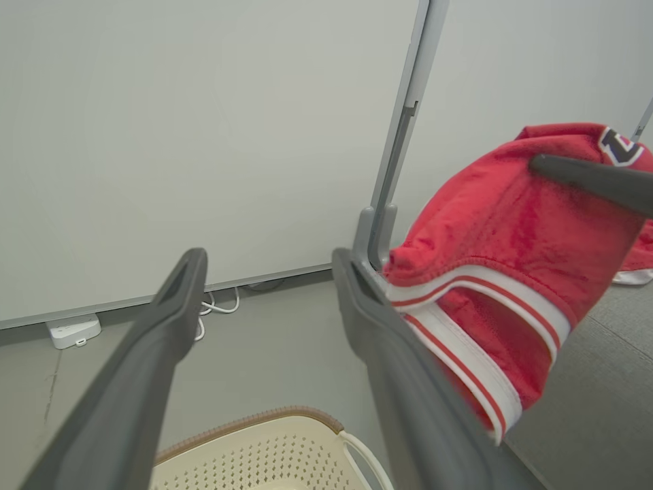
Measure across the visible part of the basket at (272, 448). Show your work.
True span ≈ 23.4 cm
Edges: (169, 448), (367, 448)
Span in the image = 367 − 169 = 198 px
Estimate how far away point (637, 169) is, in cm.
15.9
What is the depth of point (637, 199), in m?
0.15
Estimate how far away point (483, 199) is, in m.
0.18
